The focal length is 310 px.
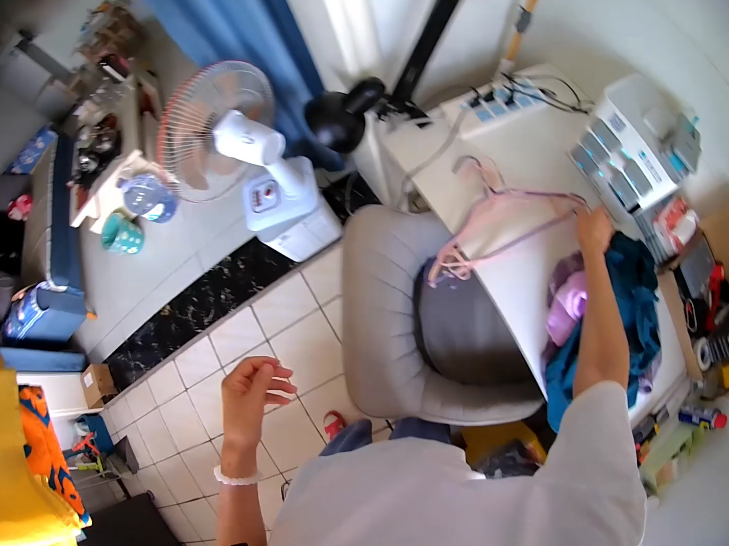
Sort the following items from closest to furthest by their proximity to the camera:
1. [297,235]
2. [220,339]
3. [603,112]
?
[603,112] < [297,235] < [220,339]

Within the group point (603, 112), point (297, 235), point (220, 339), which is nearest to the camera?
point (603, 112)

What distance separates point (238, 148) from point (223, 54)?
1.021 feet

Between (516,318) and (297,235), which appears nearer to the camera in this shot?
(516,318)

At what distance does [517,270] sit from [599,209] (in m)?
0.208

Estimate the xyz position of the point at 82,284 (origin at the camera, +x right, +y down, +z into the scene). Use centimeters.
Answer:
(-197.5, 6.8, 152.4)

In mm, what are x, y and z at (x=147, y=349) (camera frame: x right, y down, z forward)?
(-1272, 444, 1475)

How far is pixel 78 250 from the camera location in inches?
57.65

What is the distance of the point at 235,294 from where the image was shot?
1.442 metres

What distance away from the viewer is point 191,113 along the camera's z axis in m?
0.578

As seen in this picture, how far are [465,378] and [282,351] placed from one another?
86.8 cm

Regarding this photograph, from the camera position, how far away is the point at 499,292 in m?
0.556

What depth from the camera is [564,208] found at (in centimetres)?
57.5

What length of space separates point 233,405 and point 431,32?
2.150 feet

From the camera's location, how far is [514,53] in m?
0.619

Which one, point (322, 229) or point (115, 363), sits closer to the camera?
point (322, 229)

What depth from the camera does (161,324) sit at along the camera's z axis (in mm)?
1484

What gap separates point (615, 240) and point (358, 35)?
2.126 feet

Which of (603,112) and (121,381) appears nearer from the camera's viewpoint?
(603,112)

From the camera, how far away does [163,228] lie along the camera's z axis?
5.024 ft

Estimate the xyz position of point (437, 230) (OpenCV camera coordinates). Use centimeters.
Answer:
(20.7, -12.0, 86.4)

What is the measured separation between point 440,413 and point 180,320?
1.425m

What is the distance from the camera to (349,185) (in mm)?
1427
